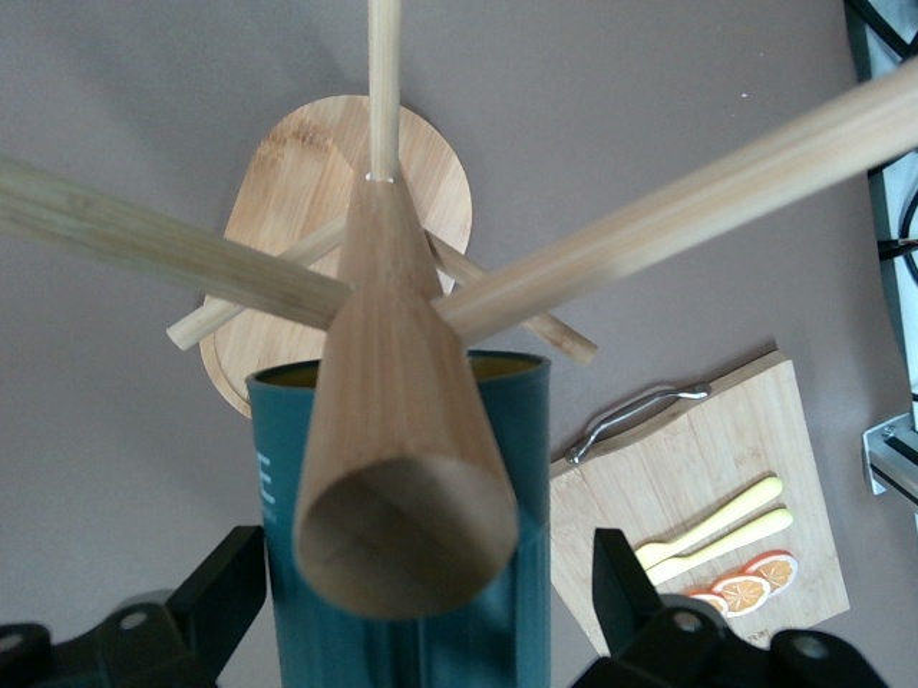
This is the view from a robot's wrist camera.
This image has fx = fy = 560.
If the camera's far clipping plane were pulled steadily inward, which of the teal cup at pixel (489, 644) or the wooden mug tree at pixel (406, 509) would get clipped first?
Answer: the teal cup
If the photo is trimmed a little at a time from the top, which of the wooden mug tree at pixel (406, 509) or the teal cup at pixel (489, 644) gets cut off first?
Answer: the wooden mug tree
